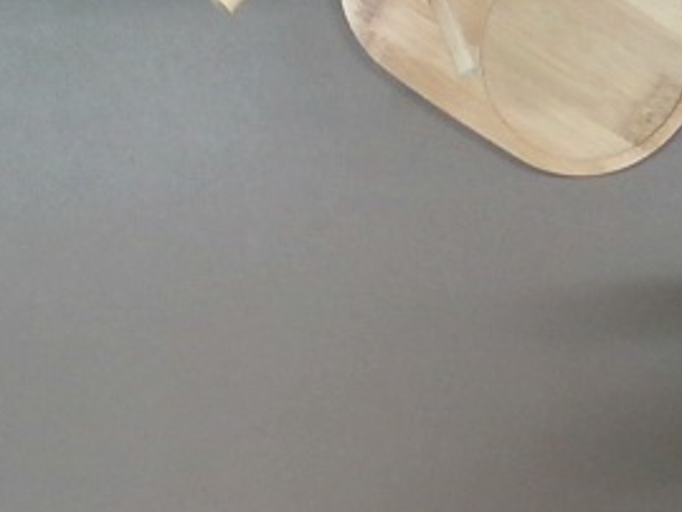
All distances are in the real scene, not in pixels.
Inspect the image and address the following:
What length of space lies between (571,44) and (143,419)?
34.4cm

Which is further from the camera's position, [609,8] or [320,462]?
[320,462]

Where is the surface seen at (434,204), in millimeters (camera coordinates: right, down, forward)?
(57, -30, 598)

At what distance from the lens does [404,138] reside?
59.6cm

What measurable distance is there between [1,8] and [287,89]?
175mm

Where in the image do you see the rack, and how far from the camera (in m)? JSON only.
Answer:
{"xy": [536, 24], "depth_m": 0.575}

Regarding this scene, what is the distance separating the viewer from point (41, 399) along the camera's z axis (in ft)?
2.07

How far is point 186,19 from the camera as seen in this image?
0.60 m

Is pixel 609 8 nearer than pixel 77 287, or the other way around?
pixel 609 8

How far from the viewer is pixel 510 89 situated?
580 millimetres

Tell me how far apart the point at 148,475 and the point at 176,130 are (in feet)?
0.71

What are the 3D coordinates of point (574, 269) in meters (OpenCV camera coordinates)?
(0.141, 0.009, 0.594)

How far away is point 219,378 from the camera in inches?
24.35

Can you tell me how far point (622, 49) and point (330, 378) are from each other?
25.7 cm

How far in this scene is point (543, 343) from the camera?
23.58 inches

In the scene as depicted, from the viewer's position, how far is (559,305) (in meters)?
0.60

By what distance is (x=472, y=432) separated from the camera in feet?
1.99
